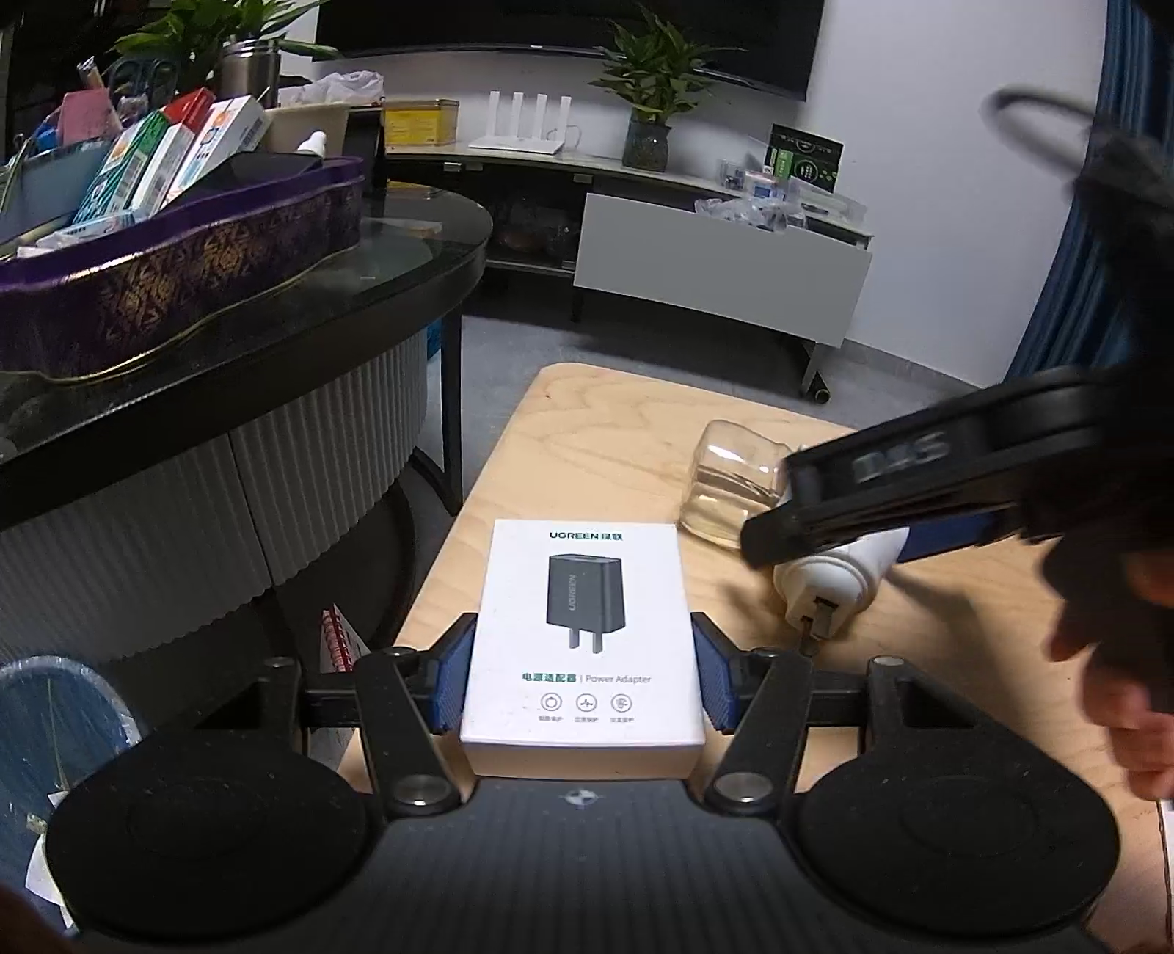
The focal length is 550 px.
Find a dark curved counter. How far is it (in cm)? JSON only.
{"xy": [293, 316], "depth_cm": 25.5}
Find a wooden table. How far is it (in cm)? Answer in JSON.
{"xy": [608, 433], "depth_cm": 30.6}
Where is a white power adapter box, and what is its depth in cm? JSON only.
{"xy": [582, 630], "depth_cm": 13.5}
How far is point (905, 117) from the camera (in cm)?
103.0
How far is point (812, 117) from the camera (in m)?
1.12
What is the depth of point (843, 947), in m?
0.04
